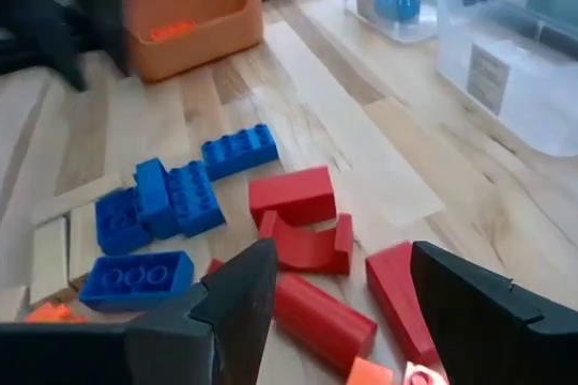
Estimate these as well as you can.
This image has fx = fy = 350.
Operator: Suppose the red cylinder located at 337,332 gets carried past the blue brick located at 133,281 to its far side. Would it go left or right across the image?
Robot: left
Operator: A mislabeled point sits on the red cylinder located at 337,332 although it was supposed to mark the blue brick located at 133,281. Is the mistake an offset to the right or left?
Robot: right
